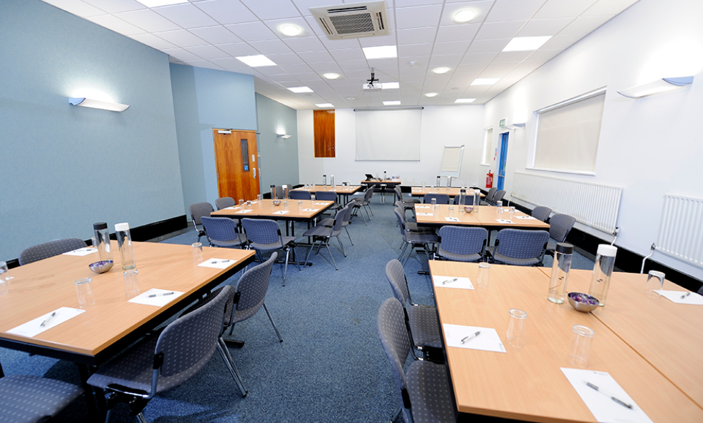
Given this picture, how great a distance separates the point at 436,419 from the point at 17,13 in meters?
5.85

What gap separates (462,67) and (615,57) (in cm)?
277

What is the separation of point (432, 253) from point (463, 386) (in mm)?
3055

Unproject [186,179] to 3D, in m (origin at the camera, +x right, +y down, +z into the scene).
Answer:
(-3.84, -0.74, 6.46)

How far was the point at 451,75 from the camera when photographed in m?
6.79

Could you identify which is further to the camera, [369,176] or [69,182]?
[369,176]

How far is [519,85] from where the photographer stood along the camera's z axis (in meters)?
7.24

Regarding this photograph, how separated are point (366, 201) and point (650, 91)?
15.8ft

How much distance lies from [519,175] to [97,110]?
28.1 ft

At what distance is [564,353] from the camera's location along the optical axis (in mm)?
1146

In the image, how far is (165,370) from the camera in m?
1.33

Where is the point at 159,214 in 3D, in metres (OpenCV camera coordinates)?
(-3.72, 0.07, 5.36)

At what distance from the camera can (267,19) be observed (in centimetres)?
406

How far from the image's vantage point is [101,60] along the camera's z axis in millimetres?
4301

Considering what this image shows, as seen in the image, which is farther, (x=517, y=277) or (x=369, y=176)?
(x=369, y=176)

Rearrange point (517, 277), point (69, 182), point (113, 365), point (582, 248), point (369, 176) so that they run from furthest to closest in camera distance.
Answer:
point (369, 176)
point (582, 248)
point (69, 182)
point (517, 277)
point (113, 365)

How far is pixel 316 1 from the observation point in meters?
3.56

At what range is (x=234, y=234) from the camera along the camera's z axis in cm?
361

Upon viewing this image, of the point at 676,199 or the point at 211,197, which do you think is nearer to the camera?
the point at 676,199

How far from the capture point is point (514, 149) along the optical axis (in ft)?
24.6

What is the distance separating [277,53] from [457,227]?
477 cm

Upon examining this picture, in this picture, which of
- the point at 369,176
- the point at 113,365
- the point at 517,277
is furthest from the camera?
the point at 369,176

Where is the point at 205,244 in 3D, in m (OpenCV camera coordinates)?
(-2.58, 0.59, 4.92)
